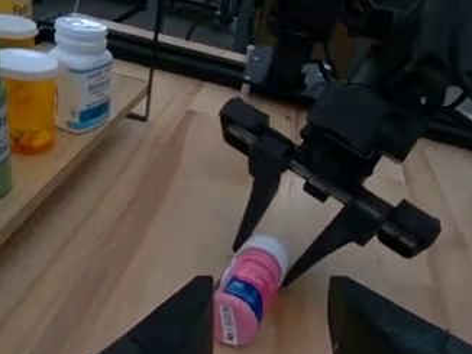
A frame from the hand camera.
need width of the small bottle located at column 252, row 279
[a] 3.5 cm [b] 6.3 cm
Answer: a
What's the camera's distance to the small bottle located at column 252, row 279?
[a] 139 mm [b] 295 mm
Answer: b
